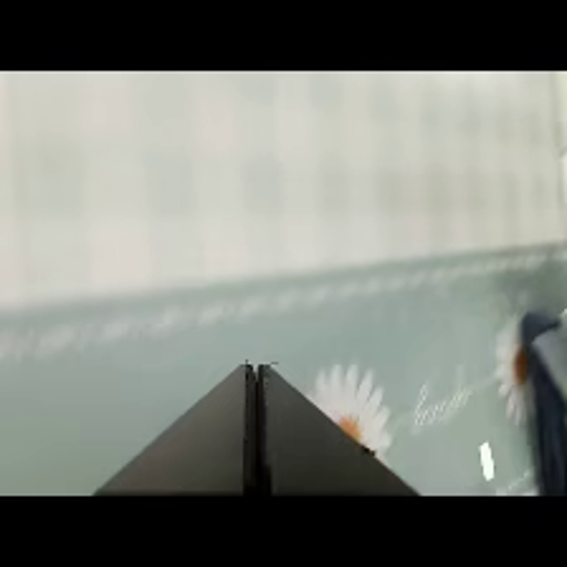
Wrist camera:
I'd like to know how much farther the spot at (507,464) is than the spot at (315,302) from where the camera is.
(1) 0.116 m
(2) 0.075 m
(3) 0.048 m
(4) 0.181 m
4

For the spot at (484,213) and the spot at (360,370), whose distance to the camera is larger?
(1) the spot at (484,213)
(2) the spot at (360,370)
1

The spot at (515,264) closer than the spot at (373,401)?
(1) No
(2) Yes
1

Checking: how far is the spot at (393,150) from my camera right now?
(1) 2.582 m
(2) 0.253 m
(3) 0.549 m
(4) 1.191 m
3

